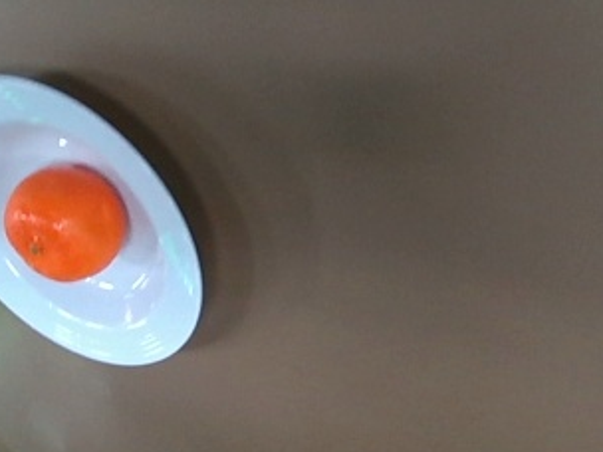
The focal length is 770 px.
Q: Which direction, right or left, would you tug the orange at (66, 223) to get it farther from the middle of the image?
A: left
Q: If a hook dragged the orange at (66, 223) horizontally until it lined up with the picture's centre, would it move right or left?
A: right
